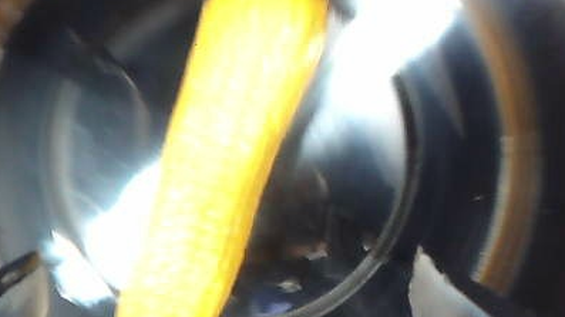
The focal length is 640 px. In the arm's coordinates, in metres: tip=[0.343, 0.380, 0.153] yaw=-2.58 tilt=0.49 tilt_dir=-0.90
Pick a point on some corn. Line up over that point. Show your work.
Corn: pixel (221, 162)
Spot straight below the gripper: (237, 255)
Error right in the picture ≈ -0.005 m
Error up in the picture ≈ 0.027 m
Picture right, in the arm's axes = (cos(yaw), sin(yaw)) = (cos(-2.58), sin(-2.58)) = (-0.846, -0.533)
Picture up, in the arm's axes = (-sin(yaw), cos(yaw)) = (0.533, -0.846)
Move = error right · picture right + error up · picture up = -0.005 · (-0.846, -0.533) + 0.027 · (0.533, -0.846) = (0.019, -0.020) m
New position = tip + move = (0.343, 0.380) + (0.019, -0.020) = (0.362, 0.360) m
Length of the move = √(0.019² + (-0.020)²) = 0.028 m
Lined up before moving (within 0.02 m)? 0.028 ≥ 0.02, so no
